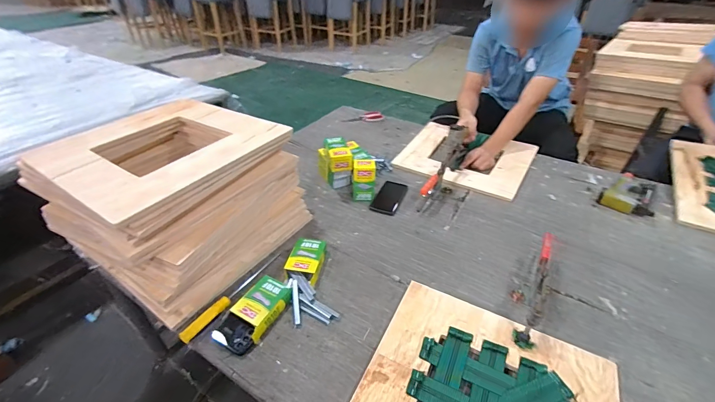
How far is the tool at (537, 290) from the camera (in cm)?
74.3
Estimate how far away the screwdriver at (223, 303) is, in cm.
78.5
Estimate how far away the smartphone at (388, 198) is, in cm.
109.5
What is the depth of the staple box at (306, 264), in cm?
84.8
